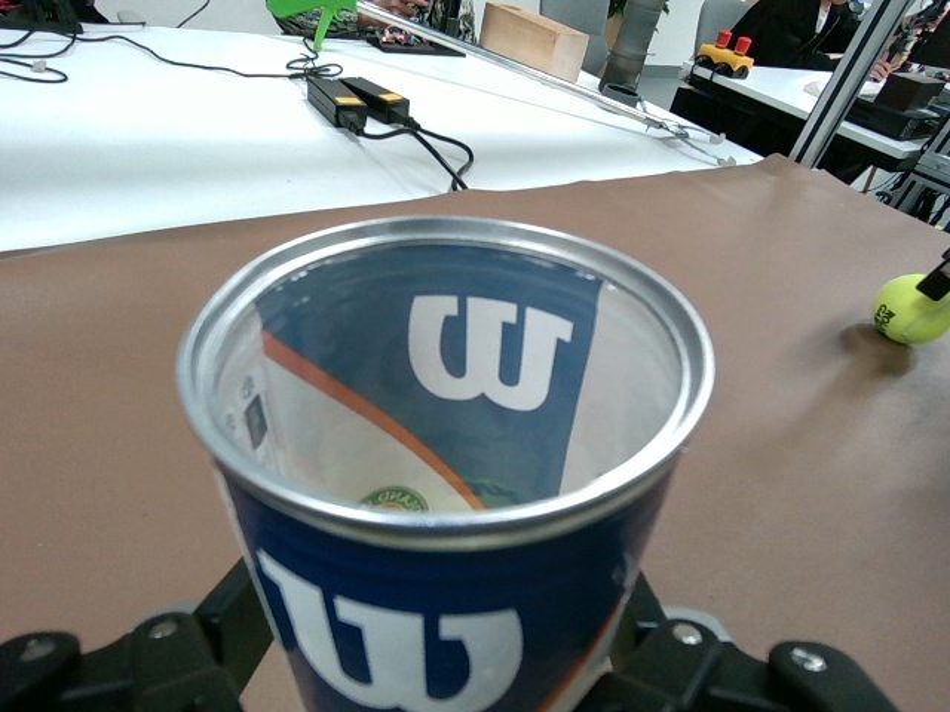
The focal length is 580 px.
The up/down offset of the open blue-and-white metal tube can from the tool axis, in the gripper frame, is 0.03 m up.
